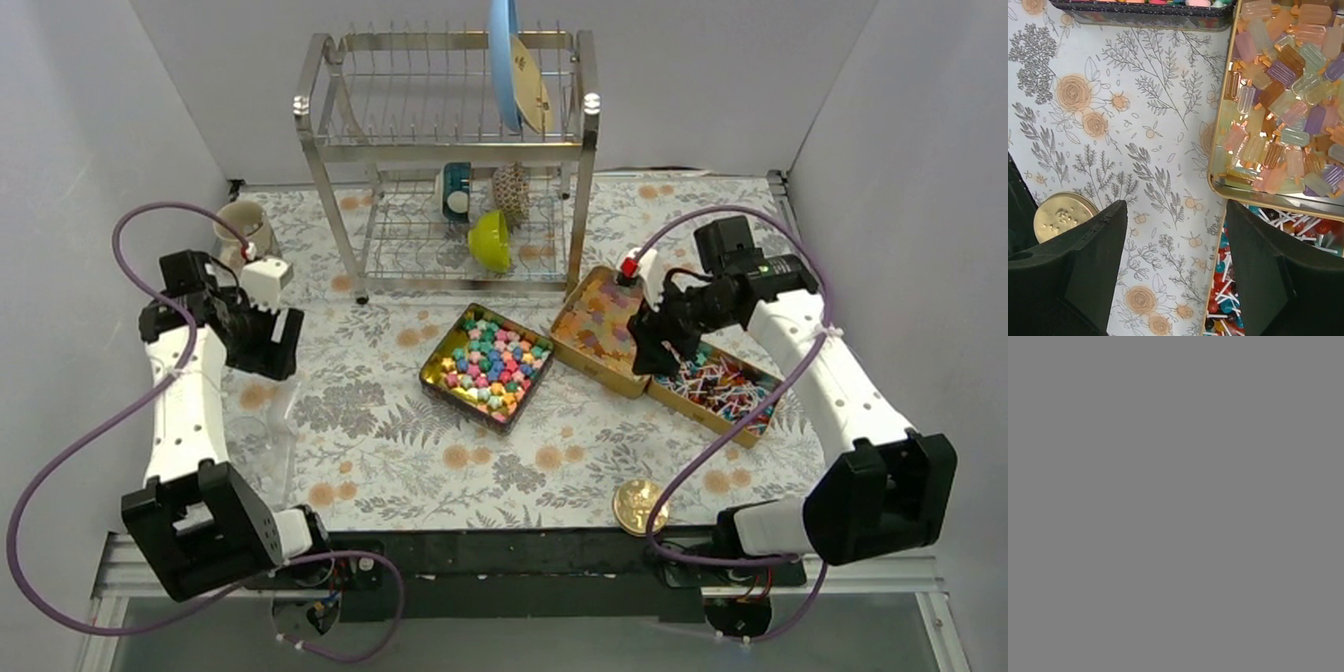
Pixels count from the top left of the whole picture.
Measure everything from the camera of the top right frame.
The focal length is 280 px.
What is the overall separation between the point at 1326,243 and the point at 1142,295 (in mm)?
221

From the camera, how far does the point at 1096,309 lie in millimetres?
96

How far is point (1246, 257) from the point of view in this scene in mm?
104

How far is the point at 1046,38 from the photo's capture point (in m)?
0.301

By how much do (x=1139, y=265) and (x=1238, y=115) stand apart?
0.210 metres

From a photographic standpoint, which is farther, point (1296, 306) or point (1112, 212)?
point (1112, 212)

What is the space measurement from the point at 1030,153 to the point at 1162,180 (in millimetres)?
162

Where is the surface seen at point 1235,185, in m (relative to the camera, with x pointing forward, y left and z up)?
(0.283, -0.062, -0.018)

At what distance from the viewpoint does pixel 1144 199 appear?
317 millimetres

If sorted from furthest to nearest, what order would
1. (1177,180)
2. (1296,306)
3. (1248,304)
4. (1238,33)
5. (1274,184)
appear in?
(1177,180)
(1274,184)
(1238,33)
(1248,304)
(1296,306)

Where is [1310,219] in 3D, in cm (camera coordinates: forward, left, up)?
(28.1, -14.0, -5.3)

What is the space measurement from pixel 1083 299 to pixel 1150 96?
243 mm

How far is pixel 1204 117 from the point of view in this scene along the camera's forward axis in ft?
0.959

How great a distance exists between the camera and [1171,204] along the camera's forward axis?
0.313 metres

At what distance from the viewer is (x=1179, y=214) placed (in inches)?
12.36

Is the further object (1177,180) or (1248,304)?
(1177,180)

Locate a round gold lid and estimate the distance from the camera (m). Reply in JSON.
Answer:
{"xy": [1063, 218], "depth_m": 0.324}

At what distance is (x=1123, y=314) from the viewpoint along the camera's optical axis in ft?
1.136
